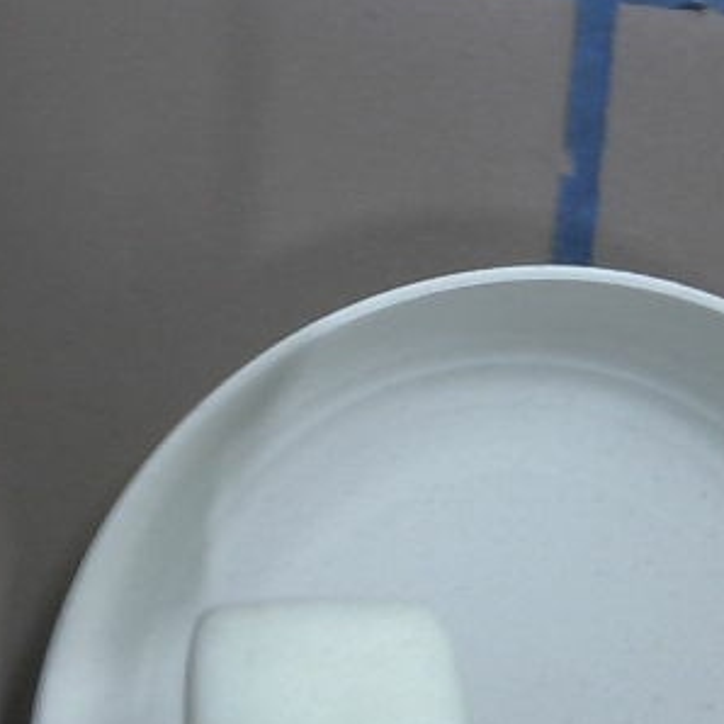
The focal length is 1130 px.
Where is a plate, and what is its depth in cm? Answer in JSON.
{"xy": [676, 491], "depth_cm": 23.9}
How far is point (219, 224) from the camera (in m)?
0.25
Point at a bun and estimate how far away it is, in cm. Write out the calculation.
Location: (329, 713)
Endpoints: (185, 717), (465, 717)
Apparent size = 465 − 185 = 280 px
True size ≈ 3.5 cm
Depth = focal length × true size ÷ apparent size = 1130 × 3.5 ÷ 280 = 14.1 cm
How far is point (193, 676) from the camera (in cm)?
14.6
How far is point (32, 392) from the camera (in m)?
0.24
